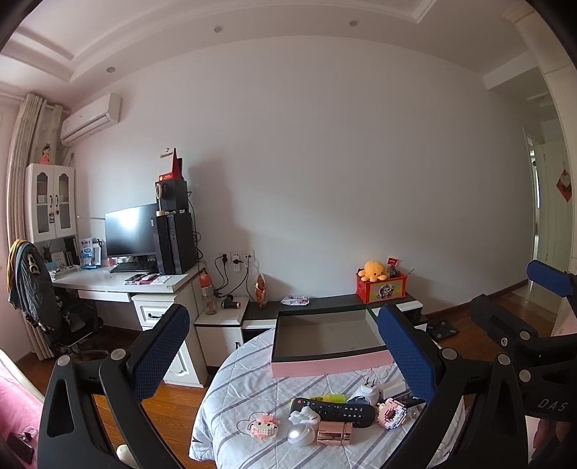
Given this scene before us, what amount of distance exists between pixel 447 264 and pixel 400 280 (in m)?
0.682

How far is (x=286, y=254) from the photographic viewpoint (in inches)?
62.79

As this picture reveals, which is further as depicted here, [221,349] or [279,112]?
[279,112]

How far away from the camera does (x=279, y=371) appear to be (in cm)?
43.5

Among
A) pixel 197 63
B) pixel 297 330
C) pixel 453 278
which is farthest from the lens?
pixel 453 278

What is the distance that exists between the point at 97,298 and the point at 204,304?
74.9 centimetres

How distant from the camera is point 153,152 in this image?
4.923ft

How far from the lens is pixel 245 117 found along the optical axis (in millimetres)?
1502

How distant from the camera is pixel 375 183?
5.148 ft

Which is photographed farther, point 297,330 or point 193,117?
point 193,117

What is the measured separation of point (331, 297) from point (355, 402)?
4.254 feet

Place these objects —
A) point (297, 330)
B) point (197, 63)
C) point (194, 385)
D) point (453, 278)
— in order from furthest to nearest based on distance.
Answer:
point (453, 278)
point (197, 63)
point (194, 385)
point (297, 330)

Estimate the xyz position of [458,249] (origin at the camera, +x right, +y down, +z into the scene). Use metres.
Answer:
(1.538, 0.129, 1.633)

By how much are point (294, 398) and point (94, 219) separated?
219.0 centimetres

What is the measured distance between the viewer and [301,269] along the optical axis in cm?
160.7

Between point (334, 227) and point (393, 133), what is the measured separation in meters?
0.910

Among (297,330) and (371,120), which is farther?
(371,120)

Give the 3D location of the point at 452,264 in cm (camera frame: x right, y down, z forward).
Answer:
(147.8, 25.8, 164.5)

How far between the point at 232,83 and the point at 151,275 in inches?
60.12

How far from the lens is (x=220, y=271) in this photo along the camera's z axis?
1.579 m

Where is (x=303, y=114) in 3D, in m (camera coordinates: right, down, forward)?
(0.115, -0.884, 1.512)

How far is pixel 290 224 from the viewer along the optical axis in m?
1.578

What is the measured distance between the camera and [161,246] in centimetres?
121.2
